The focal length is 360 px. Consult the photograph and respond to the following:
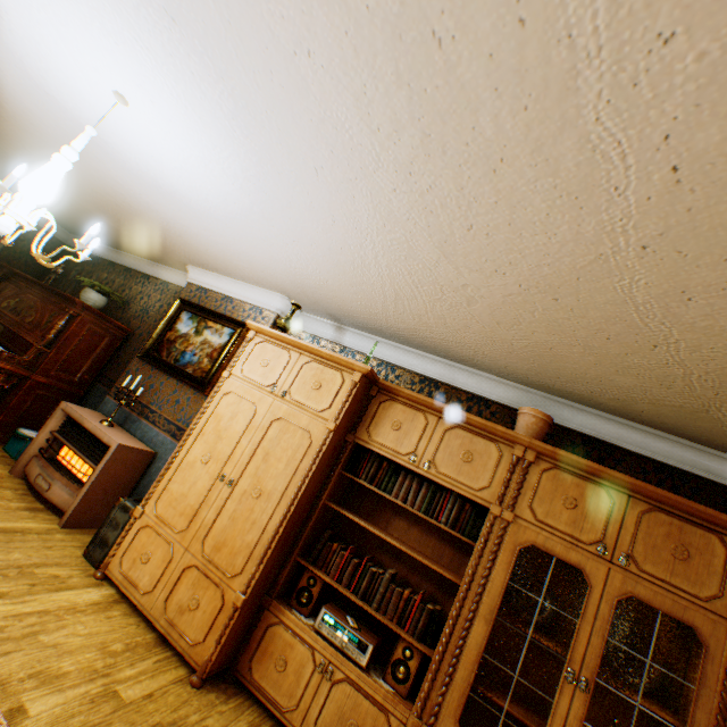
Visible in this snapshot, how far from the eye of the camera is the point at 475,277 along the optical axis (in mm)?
2361

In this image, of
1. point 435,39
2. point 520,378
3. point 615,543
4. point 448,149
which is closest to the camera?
point 435,39

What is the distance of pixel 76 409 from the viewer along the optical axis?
164 inches

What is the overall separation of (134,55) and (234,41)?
83 cm

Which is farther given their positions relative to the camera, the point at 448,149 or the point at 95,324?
the point at 95,324

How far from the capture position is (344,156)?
6.42 feet

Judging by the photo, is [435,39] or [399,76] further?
[399,76]

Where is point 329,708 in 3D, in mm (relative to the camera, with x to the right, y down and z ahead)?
(-228, 2347, 2475)

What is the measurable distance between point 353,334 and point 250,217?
5.82 ft

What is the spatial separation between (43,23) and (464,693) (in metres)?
4.82

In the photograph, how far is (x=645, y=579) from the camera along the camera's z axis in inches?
89.4

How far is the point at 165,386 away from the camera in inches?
181

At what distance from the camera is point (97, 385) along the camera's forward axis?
548 centimetres

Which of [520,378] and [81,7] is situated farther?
[520,378]

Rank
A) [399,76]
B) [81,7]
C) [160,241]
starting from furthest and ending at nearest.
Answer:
[160,241] → [81,7] → [399,76]

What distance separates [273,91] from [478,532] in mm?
3066

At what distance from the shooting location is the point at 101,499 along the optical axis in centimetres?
377

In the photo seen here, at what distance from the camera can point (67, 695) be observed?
2.00 metres

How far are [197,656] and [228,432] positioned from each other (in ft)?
5.37

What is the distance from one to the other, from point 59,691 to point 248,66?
3.43 meters

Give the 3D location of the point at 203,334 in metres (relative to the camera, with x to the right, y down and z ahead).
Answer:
(-2.09, -0.38, 4.75)

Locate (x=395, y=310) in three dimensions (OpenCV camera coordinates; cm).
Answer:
(30, -49, 337)

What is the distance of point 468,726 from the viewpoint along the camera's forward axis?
2.49 metres
